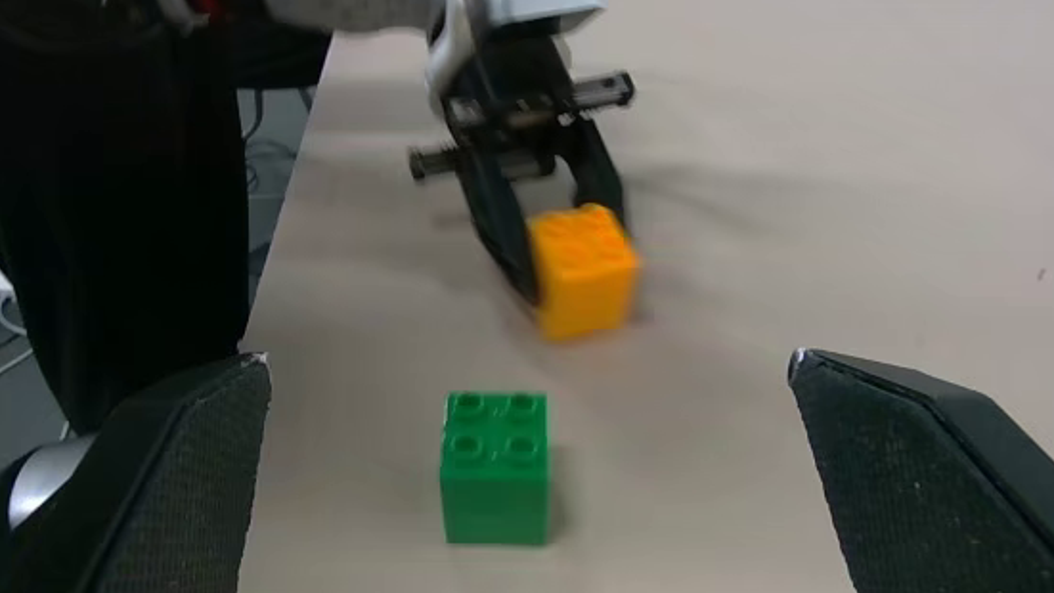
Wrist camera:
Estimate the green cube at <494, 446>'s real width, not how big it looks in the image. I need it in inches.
1.1 inches

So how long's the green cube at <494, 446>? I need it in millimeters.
44 millimeters

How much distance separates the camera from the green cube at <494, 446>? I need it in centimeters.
20.8 centimeters

